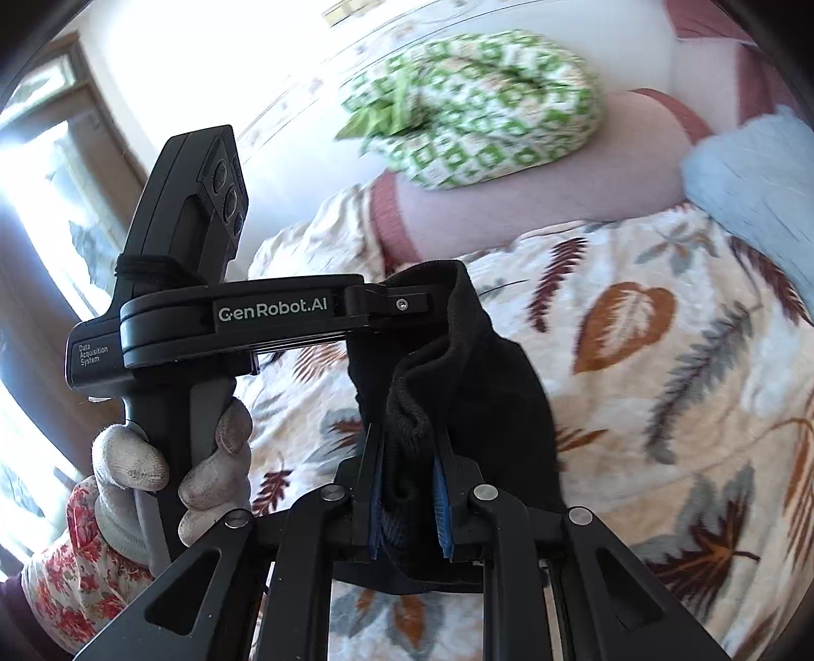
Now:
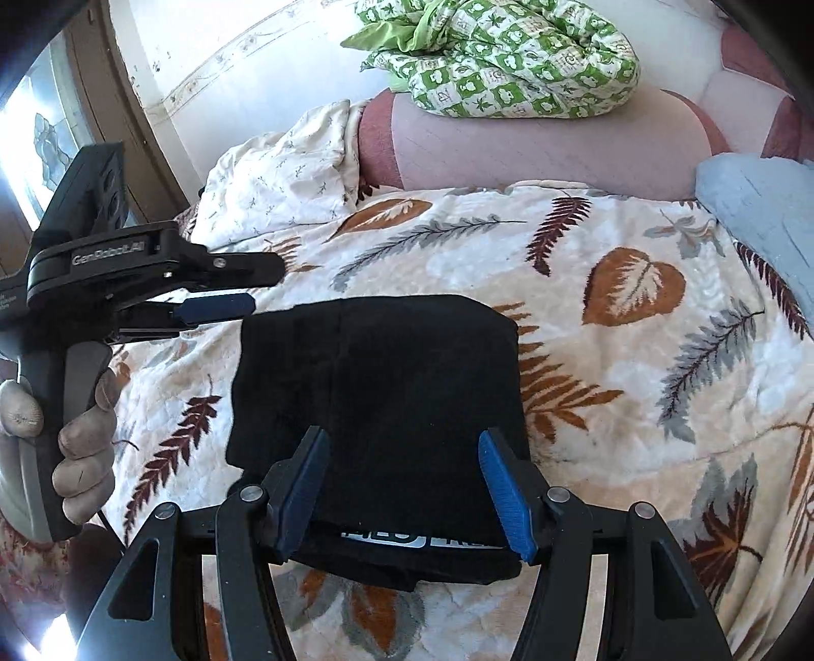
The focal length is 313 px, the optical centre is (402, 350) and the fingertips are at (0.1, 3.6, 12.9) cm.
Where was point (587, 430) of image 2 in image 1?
[567, 472]
